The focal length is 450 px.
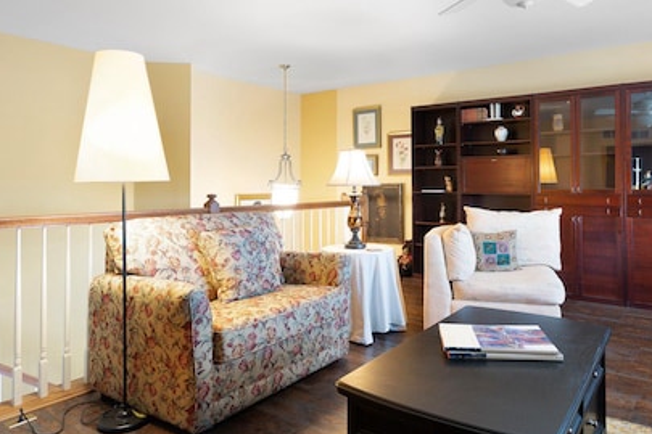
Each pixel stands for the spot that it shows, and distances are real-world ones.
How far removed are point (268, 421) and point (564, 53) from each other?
4.21 m

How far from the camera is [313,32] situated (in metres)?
3.82

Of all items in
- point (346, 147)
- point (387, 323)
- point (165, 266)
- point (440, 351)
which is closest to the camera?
point (440, 351)

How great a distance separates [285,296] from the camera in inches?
101

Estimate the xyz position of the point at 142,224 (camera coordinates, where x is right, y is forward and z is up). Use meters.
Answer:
(-0.96, 2.50, -0.03)

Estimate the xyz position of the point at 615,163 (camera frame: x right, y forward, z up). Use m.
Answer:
(2.53, 3.75, 0.47)

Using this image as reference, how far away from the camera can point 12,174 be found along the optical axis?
4076 mm

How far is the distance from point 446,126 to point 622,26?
1.94 metres

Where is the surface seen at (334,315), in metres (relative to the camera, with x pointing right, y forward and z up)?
(0.06, 2.68, -0.57)

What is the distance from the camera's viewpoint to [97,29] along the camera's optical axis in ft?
12.7

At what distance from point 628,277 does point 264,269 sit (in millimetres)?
3128

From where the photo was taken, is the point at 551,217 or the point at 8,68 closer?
the point at 551,217

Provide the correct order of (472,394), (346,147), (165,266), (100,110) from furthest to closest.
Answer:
1. (346,147)
2. (165,266)
3. (100,110)
4. (472,394)

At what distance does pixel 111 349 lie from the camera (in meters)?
2.35

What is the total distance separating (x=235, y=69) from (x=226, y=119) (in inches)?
23.3

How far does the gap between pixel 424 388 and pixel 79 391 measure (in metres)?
2.05

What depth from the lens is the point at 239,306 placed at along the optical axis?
2400mm

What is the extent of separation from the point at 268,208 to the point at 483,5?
2187mm

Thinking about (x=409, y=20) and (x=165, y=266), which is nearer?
(x=165, y=266)

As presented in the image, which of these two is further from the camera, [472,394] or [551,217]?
[551,217]

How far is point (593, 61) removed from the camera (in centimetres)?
411

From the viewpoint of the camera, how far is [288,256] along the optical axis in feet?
9.94

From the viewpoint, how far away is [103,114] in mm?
2037
